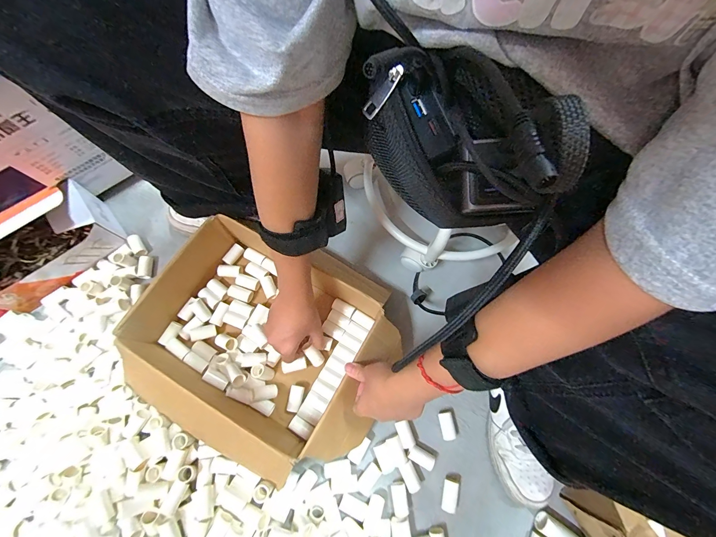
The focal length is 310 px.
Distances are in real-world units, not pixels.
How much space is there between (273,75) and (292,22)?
29 mm

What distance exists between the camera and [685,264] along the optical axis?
131 mm

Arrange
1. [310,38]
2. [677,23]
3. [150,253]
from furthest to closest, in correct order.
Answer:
[150,253] → [310,38] → [677,23]

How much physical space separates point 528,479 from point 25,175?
0.799 metres

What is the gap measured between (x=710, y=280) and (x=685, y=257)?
13 millimetres

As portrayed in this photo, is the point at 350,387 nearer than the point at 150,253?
Yes

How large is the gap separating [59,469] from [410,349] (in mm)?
474

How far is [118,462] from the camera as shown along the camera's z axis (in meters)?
0.402

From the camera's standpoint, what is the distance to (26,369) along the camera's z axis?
450mm

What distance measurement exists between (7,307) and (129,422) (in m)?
0.257

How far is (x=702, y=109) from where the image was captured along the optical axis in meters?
0.120

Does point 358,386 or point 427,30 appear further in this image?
point 358,386

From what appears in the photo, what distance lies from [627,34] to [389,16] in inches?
4.39

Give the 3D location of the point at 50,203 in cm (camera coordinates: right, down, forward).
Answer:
(-40.3, -8.6, 40.9)

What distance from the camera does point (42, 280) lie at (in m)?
0.464

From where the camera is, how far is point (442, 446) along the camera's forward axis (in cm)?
44.8

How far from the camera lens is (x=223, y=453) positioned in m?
0.422

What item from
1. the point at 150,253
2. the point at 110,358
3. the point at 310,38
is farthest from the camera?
the point at 150,253

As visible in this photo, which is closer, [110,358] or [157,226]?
[110,358]

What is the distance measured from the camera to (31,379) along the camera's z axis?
445 millimetres

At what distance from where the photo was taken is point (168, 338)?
0.464 m

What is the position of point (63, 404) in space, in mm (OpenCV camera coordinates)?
(-391, 180, 415)

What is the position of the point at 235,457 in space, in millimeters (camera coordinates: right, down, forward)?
(-164, 254, 420)
